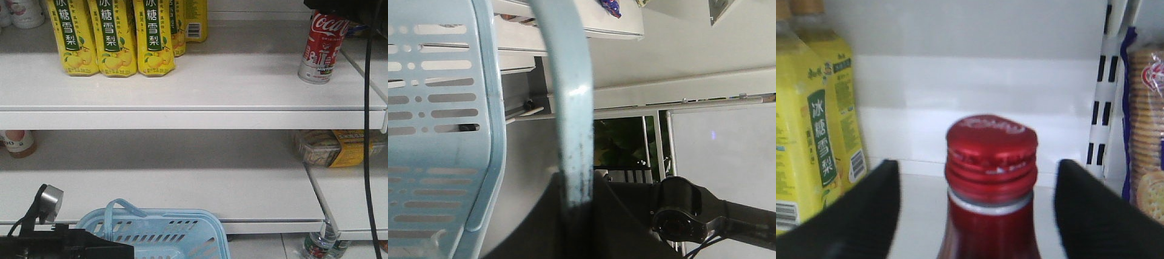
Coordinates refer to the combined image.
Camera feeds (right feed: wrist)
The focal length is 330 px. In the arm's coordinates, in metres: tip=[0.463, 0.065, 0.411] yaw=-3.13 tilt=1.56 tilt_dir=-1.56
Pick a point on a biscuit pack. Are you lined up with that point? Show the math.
Biscuit pack: at (1163, 144)
Spot straight below the gripper: (977, 184)
Error right in the picture ≈ 0.145 m
Error up in the picture ≈ 0.127 m
Picture right, in the arm's axes = (cos(yaw), sin(yaw)) = (cos(-3.13), sin(-3.13)) = (-1.000, -0.012)
Picture up, in the arm's axes = (-sin(yaw), cos(yaw)) = (0.012, -1.000)
Move = error right * picture right + error up * picture up = 0.145 * (-1.000, -0.012) + 0.127 * (0.012, -1.000) = (-0.143, -0.129) m
Target = tip + move = (0.463, 0.065) + (-0.143, -0.129) = (0.320, -0.064) m
Length of the move = sqrt((-0.143)^2 + (-0.129)^2) = 0.193 m
Lined up (within 0.02 m)? 0.193 >= 0.02, so no
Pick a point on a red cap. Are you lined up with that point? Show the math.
Red cap: at (992, 147)
Spot straight below the gripper: (977, 184)
Error right in the picture ≈ 0.004 m
Error up in the picture ≈ -0.025 m (measured parallel to the ground, though from here the point appears above the landing spot)
Picture right, in the arm's axes = (cos(yaw), sin(yaw)) = (cos(-3.13), sin(-3.13)) = (-1.000, -0.012)
Picture up, in the arm's axes = (-sin(yaw), cos(yaw)) = (0.012, -1.000)
Move = error right * picture right + error up * picture up = 0.004 * (-1.000, -0.012) + (-0.025) * (0.012, -1.000) = (-0.004, 0.025) m
Target = tip + move = (0.463, 0.065) + (-0.004, 0.025) = (0.459, 0.090) m
Length of the move = sqrt((-0.004)^2 + 0.025^2) = 0.025 m
Lined up (within 0.02 m)? 0.025 >= 0.02, so no
